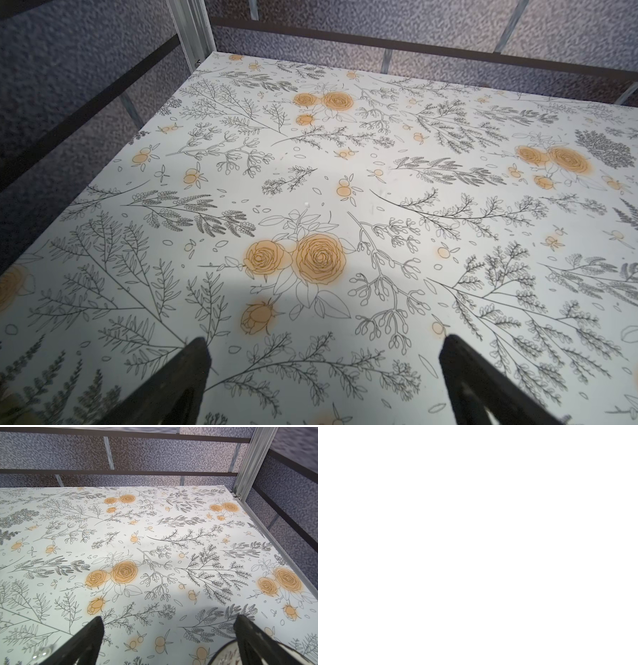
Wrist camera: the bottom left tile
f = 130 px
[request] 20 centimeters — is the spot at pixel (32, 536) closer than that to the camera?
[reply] No.
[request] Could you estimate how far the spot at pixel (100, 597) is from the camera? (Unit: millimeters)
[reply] About 184 millimeters.
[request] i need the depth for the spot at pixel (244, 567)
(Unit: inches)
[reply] It's 8.4 inches away.
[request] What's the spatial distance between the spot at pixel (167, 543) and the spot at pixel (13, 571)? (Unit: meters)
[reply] Around 0.235 meters.
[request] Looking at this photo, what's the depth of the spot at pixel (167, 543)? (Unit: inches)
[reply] Close to 9.7 inches.
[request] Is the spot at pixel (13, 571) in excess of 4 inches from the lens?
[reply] Yes.
